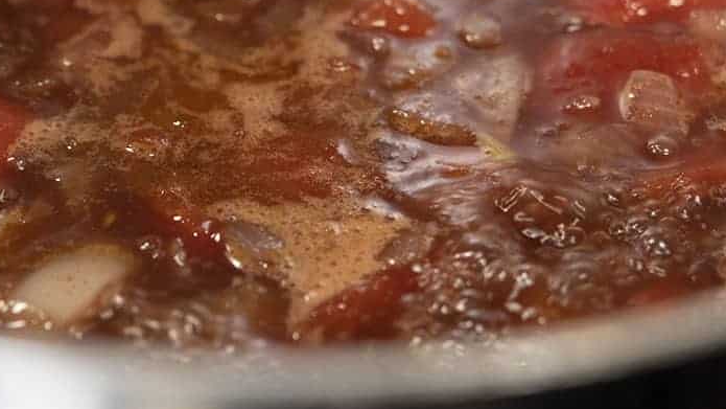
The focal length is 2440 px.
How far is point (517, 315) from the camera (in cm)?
36.2
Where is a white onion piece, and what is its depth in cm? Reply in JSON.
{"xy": [73, 282], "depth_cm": 36.3}
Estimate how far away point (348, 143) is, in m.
0.395
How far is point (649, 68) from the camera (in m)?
0.411
